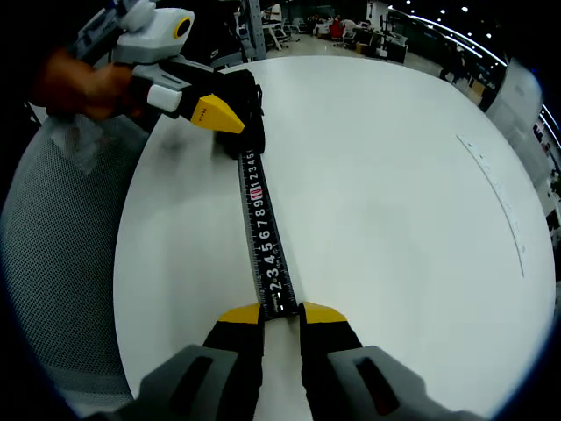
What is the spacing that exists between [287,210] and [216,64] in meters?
1.015

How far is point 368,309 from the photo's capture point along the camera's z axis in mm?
120

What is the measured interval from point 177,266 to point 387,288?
18.0cm

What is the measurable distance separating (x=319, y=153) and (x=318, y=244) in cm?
10.4

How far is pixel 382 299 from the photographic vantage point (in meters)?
0.122

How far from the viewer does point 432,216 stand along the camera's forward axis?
150mm

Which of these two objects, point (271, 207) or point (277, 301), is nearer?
point (277, 301)

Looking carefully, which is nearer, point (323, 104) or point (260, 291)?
point (260, 291)

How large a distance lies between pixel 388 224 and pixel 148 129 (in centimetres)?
42.5

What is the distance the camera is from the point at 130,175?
218 mm

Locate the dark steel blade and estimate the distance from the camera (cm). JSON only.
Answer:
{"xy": [264, 231], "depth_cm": 14.3}

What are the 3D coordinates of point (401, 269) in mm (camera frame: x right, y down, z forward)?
(99, 44, 130)

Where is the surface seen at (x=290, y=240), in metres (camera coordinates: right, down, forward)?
(0.006, 0.019, 0.150)

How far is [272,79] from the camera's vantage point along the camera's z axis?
31.0 centimetres

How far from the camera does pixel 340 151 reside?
0.194 m

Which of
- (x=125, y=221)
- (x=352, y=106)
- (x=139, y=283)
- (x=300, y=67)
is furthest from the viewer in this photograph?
(x=300, y=67)

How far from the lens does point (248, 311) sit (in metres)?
0.094

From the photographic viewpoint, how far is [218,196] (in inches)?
6.92
